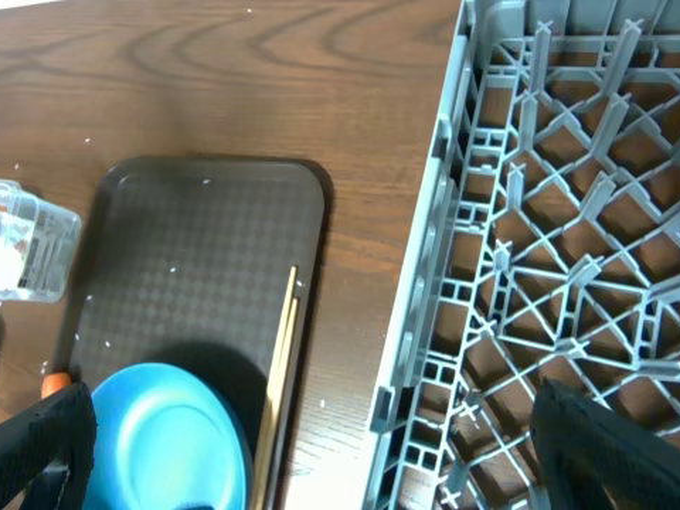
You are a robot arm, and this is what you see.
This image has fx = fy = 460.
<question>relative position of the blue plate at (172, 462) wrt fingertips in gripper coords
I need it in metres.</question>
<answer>Left: 0.144 m, down: 0.302 m and forward: 0.250 m</answer>
